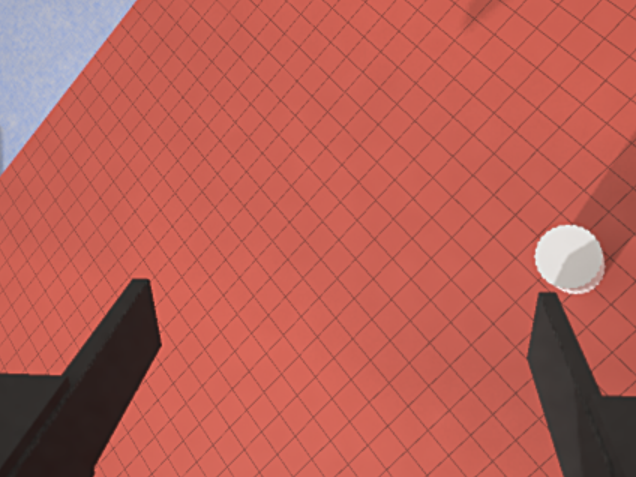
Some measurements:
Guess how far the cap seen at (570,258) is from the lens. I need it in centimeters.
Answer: 14.7 cm
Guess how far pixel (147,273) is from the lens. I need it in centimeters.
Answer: 25.5 cm
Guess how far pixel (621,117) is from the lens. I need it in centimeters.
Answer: 17.4 cm
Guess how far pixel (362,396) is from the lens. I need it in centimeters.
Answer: 20.3 cm
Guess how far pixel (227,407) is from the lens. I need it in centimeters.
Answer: 22.8 cm
